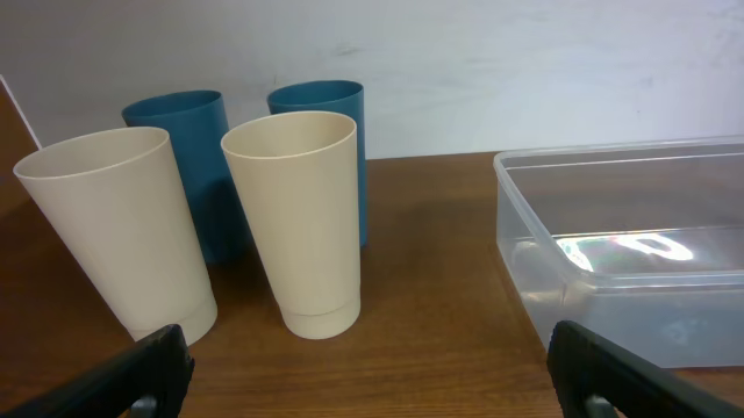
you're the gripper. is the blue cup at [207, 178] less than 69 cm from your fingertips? yes
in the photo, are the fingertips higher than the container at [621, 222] no
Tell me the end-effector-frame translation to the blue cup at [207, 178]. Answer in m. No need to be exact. left 0.16, down 0.06 and forward 0.26
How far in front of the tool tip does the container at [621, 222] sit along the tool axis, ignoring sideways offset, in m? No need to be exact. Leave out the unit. 0.27
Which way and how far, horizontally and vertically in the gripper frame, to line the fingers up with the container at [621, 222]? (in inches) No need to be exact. right 10 and down 4
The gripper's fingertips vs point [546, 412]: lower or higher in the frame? higher
